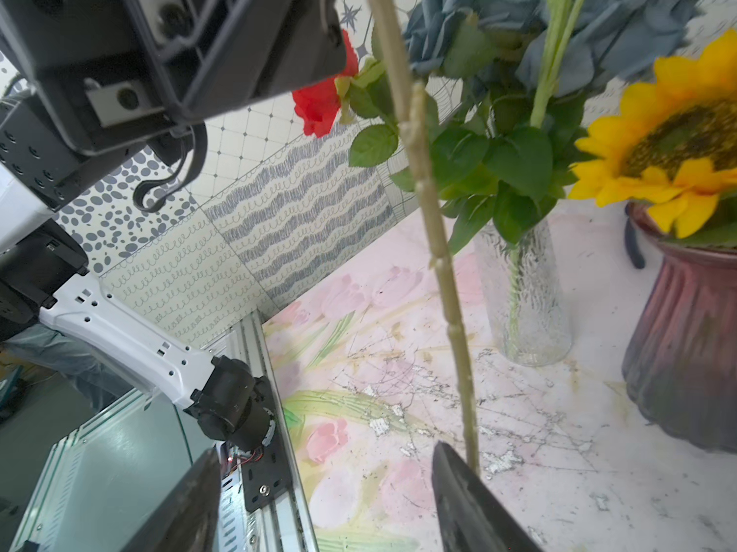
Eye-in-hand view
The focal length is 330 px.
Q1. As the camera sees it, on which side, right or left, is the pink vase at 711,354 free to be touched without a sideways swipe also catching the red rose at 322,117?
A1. right

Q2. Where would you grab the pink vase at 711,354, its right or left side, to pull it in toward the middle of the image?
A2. left

